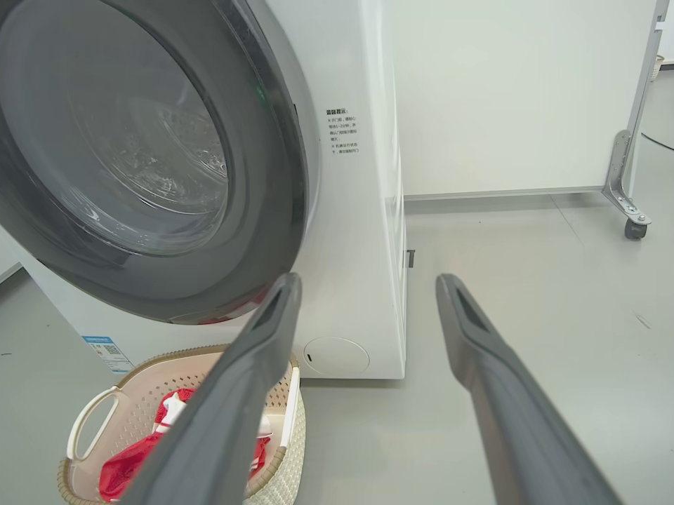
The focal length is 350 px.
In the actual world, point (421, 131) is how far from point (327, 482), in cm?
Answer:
Approximately 79.2 centimetres.
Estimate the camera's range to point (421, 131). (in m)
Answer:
Around 0.890 metres.
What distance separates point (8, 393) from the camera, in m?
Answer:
Close to 0.715 metres.
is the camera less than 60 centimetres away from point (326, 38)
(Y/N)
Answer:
Y
